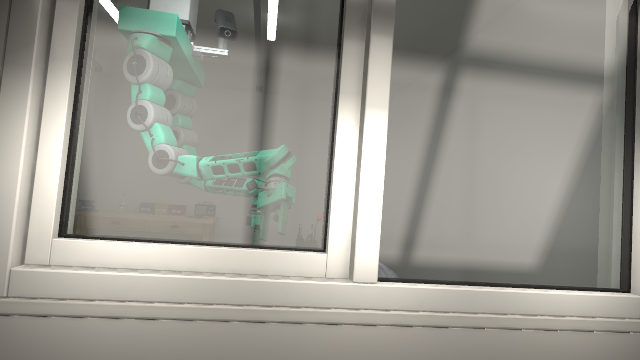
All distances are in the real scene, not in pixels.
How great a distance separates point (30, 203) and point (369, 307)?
651 mm

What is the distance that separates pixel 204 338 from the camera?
26.50 inches

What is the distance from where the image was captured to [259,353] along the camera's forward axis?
2.252 feet

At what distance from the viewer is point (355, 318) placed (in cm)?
71.6

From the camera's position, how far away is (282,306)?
69.7 centimetres

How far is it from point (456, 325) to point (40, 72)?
914 millimetres

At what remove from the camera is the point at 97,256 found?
67.1 cm

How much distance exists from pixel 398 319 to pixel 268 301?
25.5 cm

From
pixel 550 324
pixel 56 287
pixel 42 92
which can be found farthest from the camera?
pixel 550 324

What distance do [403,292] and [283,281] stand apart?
0.236m

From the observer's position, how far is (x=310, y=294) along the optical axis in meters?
0.706

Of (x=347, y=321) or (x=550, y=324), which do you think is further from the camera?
(x=550, y=324)

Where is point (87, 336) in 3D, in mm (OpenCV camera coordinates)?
(-400, 269, 644)

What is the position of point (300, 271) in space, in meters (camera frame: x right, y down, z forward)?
(-0.038, 0.177, 0.725)

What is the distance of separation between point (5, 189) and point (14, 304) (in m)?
0.194

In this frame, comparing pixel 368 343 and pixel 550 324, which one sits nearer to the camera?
pixel 368 343

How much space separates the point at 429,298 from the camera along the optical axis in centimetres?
74.1

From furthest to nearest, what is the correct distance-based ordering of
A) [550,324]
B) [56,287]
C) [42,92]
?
[550,324] → [42,92] → [56,287]

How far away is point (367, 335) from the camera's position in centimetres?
71.8

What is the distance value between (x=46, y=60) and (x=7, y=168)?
20.7 cm

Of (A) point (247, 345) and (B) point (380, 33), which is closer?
(A) point (247, 345)

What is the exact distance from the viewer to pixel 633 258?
0.838m

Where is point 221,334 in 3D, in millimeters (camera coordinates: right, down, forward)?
(-178, 280, 678)
